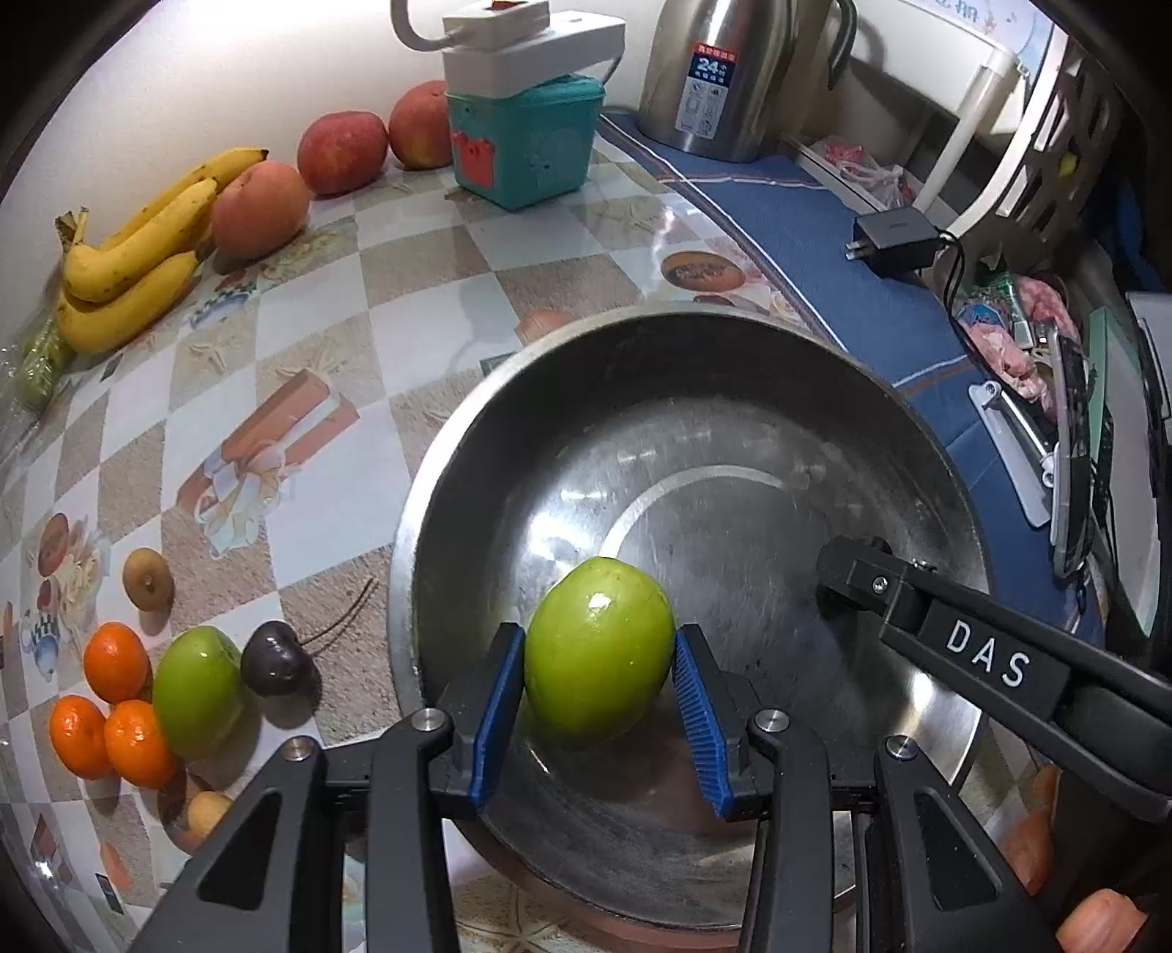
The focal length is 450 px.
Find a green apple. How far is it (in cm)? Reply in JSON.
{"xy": [600, 640], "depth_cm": 10.3}
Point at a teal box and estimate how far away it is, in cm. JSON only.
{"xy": [518, 150], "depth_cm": 19.4}
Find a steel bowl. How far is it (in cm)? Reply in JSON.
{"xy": [702, 445], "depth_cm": 18.3}
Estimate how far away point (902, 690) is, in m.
0.151
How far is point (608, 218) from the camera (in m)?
0.240
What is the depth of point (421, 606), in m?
0.119
